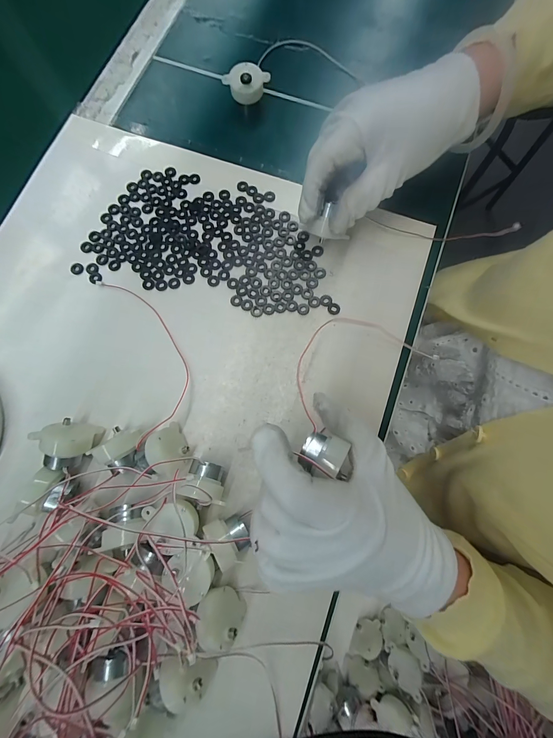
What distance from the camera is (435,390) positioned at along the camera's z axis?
1.085 feet

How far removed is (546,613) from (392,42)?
0.55 m

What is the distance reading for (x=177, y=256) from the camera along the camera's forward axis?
261 millimetres

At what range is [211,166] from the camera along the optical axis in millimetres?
281

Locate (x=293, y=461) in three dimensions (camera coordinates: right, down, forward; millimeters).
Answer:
(9, 49, 150)

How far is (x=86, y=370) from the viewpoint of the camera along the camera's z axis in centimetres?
24.5

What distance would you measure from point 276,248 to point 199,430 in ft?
0.57

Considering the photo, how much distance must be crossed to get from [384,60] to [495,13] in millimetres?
150

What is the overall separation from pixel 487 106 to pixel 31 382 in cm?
42.5

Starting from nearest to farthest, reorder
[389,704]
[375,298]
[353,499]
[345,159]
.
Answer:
[353,499] < [345,159] < [375,298] < [389,704]

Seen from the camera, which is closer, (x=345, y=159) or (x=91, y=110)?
(x=345, y=159)

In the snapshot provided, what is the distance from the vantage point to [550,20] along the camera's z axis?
7.53 inches

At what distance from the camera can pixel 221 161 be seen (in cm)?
28.2

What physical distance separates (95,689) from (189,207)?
1.171 feet

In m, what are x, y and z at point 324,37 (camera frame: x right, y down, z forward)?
(0.052, -0.362, 0.312)

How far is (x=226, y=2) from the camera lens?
317 mm

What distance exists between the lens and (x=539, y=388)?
183mm

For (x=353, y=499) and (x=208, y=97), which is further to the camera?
(x=208, y=97)

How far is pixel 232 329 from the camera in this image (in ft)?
0.82

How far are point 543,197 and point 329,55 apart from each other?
4.943 ft

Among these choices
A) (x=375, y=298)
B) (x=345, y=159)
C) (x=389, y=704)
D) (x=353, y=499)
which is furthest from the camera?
(x=389, y=704)

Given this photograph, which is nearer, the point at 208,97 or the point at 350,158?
the point at 350,158

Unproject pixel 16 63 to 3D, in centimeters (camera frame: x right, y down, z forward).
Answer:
(-53.8, -63.3, 59.2)
